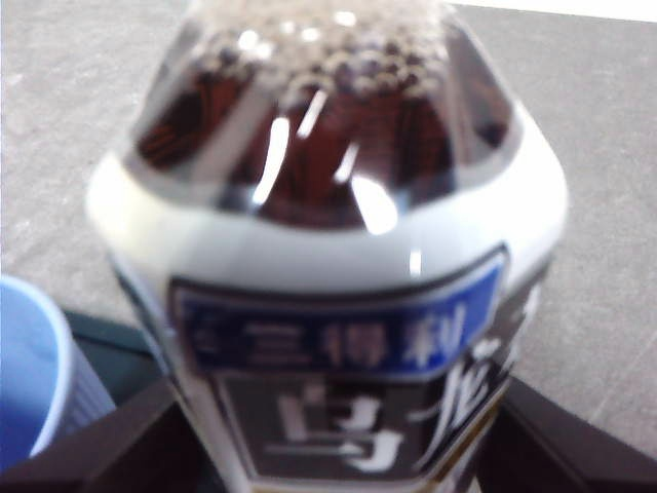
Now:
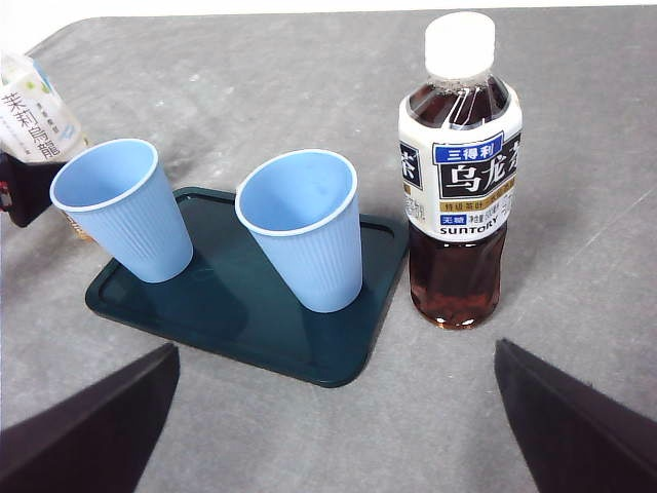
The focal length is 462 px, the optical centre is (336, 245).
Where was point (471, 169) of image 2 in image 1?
moved
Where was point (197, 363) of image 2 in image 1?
out of view
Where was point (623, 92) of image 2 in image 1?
[603, 136]
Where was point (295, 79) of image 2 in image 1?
[123, 70]
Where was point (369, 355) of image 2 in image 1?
out of view
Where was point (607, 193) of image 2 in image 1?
[605, 315]
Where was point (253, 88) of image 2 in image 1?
[53, 80]
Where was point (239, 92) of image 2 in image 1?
[29, 85]
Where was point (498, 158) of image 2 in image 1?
moved
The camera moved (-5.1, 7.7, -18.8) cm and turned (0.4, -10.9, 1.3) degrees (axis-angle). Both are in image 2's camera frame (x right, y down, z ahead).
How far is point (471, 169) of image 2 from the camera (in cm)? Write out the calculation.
In image 1: it moved, so can't triangulate
Depth by eye ≈ 22.4 cm
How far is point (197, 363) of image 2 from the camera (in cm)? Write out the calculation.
In image 1: out of view, so can't triangulate
Depth by eye ≈ 35.7 cm
